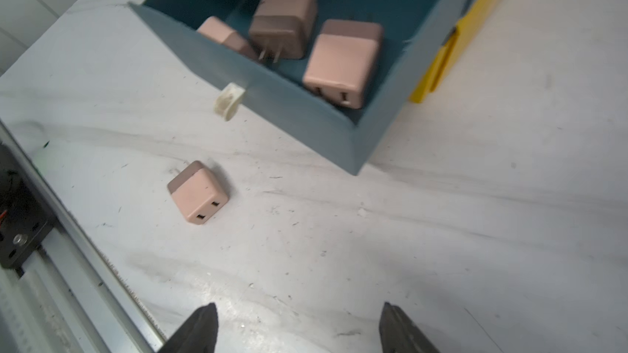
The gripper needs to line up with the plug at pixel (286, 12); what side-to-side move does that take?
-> Left: 1.1 centimetres
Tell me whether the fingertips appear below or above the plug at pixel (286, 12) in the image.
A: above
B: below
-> B
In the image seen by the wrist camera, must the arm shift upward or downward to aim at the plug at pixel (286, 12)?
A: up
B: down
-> A
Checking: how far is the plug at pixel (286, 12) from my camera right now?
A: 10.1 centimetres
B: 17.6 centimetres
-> B
